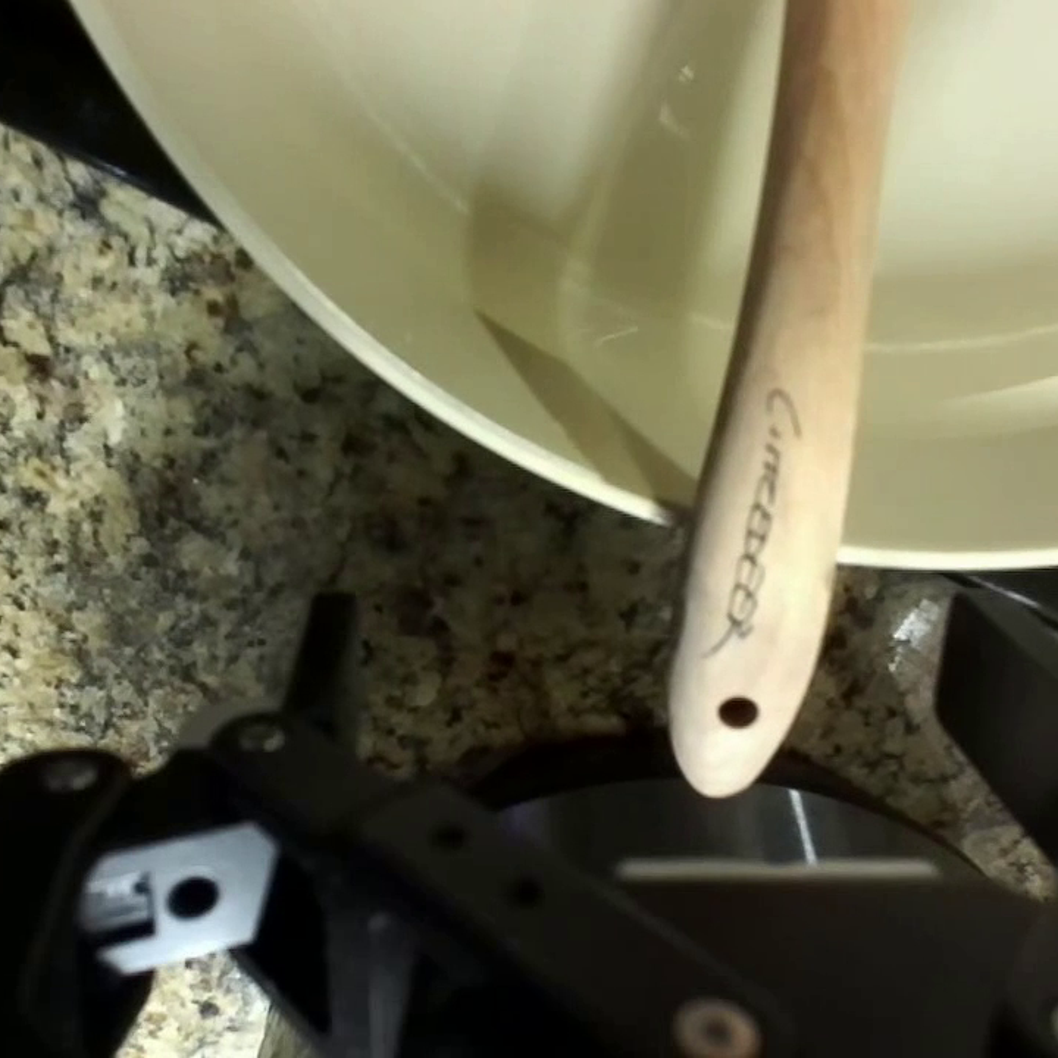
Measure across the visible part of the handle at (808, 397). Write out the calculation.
Real size ≈ 1.8 cm
Opposite edges: (725, 385), (856, 405)
Size in the image = sqrt((856 - 725)^2 + (405 - 385)^2) = 133 px
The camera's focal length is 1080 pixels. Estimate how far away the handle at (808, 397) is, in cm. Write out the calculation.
Depth = focal length * real size / size in the image = 1080 * 1.8 / 133 = 14.6 cm
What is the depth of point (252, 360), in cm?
29.6
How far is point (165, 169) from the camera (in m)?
0.211
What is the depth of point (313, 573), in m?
0.326
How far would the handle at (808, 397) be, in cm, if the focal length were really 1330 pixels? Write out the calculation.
Depth = focal length * real size / size in the image = 1330 * 1.8 / 133 = 18.0 cm
